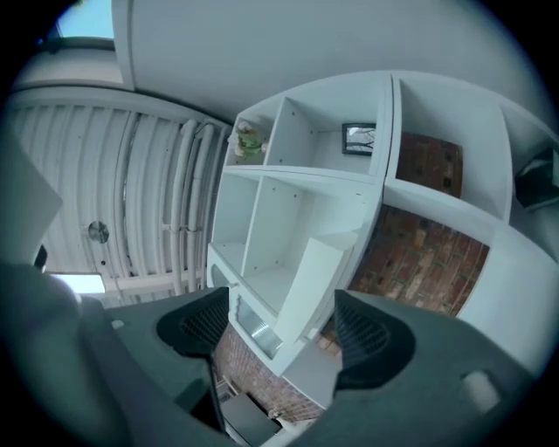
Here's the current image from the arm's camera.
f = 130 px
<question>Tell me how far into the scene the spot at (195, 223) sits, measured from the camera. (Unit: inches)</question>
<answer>45.1 inches</answer>
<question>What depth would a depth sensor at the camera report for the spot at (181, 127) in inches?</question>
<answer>40.8 inches</answer>
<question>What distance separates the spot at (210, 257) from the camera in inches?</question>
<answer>26.8 inches</answer>
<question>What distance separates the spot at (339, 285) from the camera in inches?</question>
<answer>9.9 inches</answer>
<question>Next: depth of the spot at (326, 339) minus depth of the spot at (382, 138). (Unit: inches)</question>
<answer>14.6 inches</answer>
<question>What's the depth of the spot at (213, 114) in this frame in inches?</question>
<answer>42.0 inches</answer>
